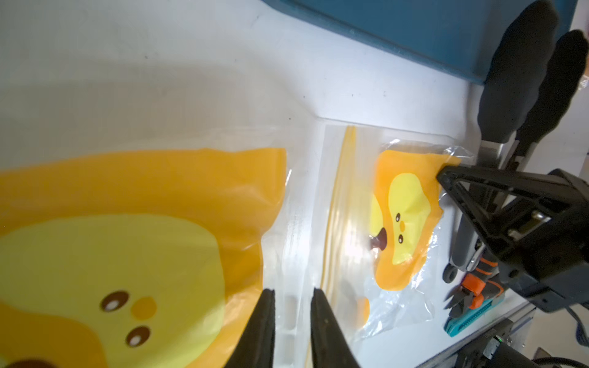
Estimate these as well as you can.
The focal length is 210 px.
gripper pushed 6 cm where it points... still short of the dark blue tray seen at (446, 35)? (yes/no)
Yes
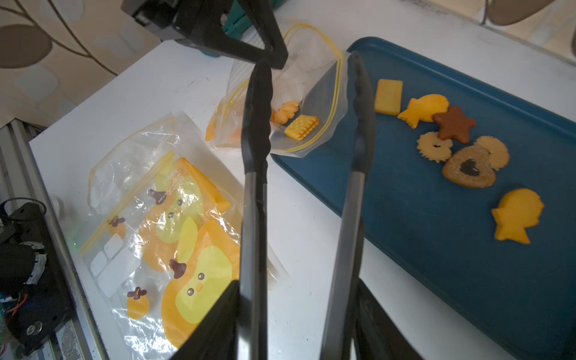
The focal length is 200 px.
gripper pushed 20 cm where it points... still short of the blue tray seen at (507, 283)? (yes/no)
No
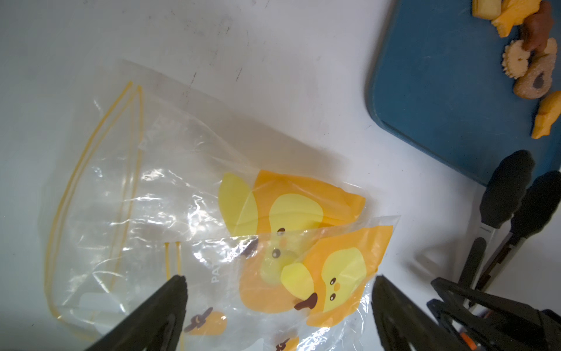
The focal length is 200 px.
gripper pushed 10 cm where it points... still short of the blue tray seen at (441, 98)? (yes/no)
Yes
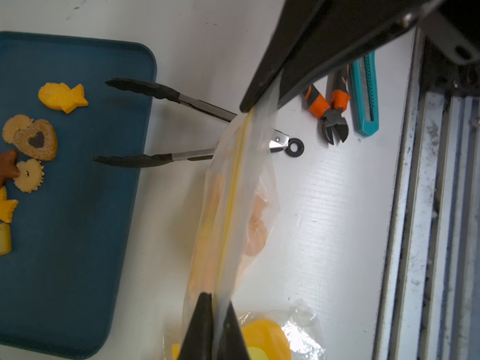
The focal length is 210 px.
gripper pushed 50 cm where it points... still short of the orange cookie seen at (36, 141)? (yes/no)
No
